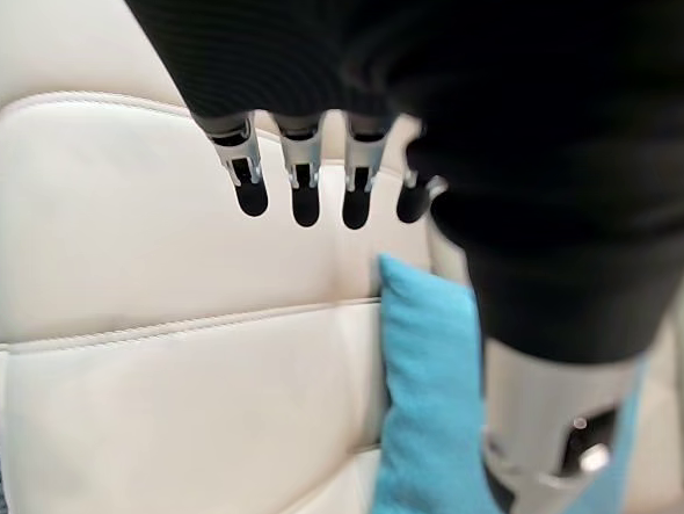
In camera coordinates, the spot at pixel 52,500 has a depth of 23 cm.
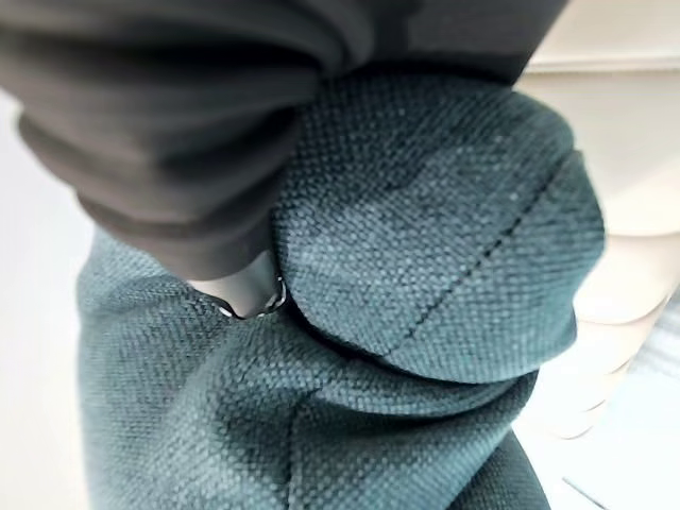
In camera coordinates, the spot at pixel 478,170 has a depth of 6 cm.
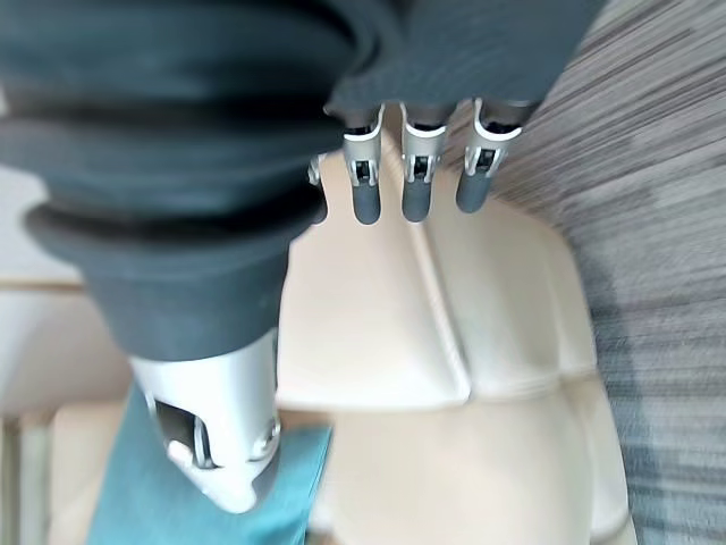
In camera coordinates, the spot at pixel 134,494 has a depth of 49 cm.
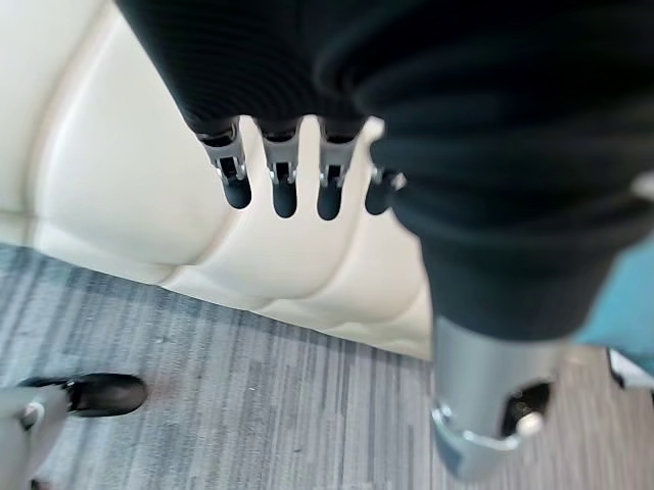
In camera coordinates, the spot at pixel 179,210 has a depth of 32 cm.
